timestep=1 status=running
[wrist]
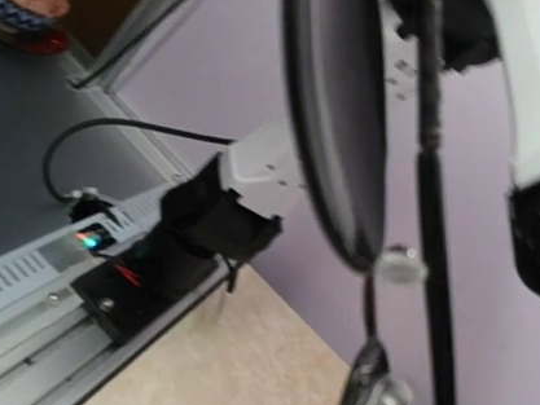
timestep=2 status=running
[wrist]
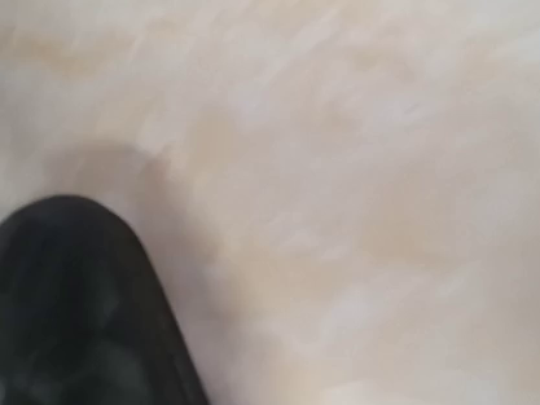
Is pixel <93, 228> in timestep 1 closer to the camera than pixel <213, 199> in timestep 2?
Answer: no
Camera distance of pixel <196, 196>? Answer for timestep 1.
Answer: 0.545 m
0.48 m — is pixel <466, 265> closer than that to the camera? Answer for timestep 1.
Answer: no
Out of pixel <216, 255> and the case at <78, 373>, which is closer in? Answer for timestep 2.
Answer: the case at <78, 373>
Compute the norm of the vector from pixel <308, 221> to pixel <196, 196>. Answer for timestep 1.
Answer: 0.269 m
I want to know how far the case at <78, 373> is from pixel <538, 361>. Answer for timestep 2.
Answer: 0.116 m
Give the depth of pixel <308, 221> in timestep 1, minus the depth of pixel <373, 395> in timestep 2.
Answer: 0.621 m
